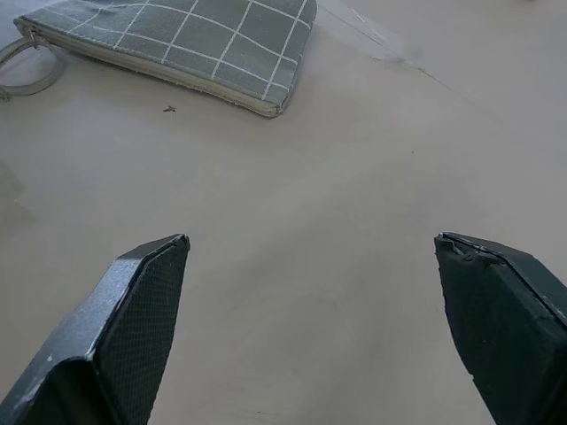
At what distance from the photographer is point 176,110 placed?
26.3cm

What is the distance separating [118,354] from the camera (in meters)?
0.060

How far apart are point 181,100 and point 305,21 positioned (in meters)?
0.128

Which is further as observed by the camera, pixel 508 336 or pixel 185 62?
pixel 185 62

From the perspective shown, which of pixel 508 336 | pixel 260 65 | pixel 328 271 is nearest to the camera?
pixel 508 336

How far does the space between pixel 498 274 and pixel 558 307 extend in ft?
0.039

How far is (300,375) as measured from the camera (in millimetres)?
153

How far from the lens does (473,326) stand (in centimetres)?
7.8

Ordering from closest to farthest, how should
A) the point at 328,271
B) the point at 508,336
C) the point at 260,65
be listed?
the point at 508,336
the point at 328,271
the point at 260,65

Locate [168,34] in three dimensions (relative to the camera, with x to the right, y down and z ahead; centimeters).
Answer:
(-8.4, -13.6, 26.5)

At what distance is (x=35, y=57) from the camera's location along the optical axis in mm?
278

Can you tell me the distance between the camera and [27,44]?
0.902ft

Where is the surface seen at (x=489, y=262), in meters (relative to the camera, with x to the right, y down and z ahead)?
(0.046, 0.011, 0.075)

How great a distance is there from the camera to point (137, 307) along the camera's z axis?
0.068 meters

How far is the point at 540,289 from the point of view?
6.4 cm

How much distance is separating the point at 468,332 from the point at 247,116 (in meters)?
0.226

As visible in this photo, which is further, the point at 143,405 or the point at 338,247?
the point at 338,247

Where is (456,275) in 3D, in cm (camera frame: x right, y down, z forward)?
(4.5, 1.6, 8.7)

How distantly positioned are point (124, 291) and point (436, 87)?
345 millimetres

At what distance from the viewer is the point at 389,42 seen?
1.195 ft

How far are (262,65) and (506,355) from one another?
0.260 meters

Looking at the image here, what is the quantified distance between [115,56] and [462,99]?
0.301 metres

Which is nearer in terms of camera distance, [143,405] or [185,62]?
[143,405]
